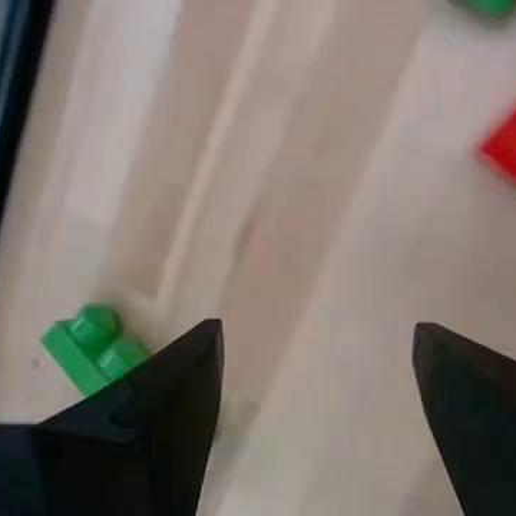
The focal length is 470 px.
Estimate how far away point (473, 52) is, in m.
0.223
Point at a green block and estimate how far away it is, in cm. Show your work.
Location: (96, 356)
Edge pixels: (65, 370), (119, 326)
Size in the image = sqrt((119 - 65)^2 + (370 - 326)^2) = 70 px
Actual size: about 4.3 cm
Distance from the camera = focal length * actual size / size in the image = 470 * 4.3 / 70 = 28.9 cm
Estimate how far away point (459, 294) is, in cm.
23.5
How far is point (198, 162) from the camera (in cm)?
28.3
